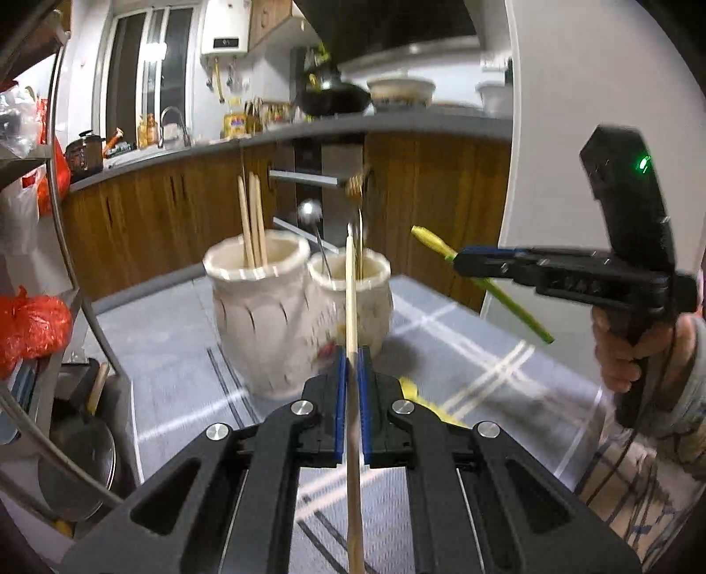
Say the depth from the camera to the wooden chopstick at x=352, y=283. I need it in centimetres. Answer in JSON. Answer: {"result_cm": 16.1}
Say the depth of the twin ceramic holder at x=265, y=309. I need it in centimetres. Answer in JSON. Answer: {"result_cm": 18.3}
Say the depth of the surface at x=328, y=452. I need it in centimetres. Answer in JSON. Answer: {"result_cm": 6.6}
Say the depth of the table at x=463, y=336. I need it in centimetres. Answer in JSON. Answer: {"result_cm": 31.6}
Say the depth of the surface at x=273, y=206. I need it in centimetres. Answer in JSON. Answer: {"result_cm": 121.6}
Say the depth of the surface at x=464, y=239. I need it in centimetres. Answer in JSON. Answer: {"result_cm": 51.3}
